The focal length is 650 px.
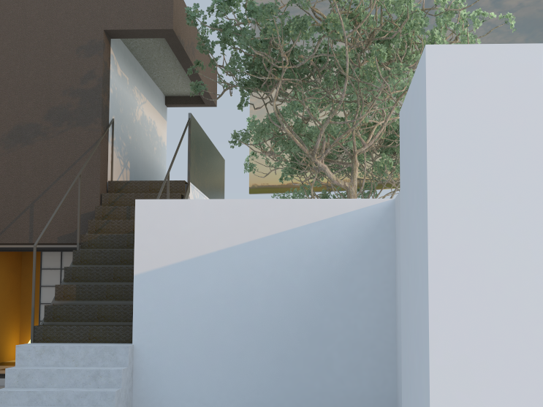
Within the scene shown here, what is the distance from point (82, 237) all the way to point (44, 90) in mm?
2423

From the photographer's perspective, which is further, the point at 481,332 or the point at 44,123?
the point at 44,123

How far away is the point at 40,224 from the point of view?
30.1ft

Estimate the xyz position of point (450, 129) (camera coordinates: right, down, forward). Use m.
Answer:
(0.74, -0.30, 2.66)

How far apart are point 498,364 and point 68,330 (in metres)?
5.44

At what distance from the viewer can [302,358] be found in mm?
6493

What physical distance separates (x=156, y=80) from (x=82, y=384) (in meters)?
7.02

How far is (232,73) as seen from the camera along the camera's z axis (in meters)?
9.76

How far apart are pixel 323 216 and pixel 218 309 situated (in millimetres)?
1453

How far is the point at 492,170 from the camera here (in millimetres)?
2618

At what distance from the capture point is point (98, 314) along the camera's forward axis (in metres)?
7.17

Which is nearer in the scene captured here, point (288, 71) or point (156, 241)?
point (156, 241)

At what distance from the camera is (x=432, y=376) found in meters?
2.51

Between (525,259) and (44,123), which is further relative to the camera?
(44,123)

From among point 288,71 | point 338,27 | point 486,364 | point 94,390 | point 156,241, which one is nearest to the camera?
point 486,364

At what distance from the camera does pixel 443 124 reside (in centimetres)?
266

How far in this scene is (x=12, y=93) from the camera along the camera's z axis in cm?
949

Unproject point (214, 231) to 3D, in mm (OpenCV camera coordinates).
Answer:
(-591, 300, 6769)

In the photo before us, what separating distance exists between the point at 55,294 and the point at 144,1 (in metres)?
4.44

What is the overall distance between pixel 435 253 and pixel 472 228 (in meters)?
0.18

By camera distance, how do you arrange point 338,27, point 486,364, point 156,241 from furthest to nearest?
point 338,27
point 156,241
point 486,364

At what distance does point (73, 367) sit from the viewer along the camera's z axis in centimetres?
648

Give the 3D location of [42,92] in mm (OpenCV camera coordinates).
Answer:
(-3211, -1548, 9452)
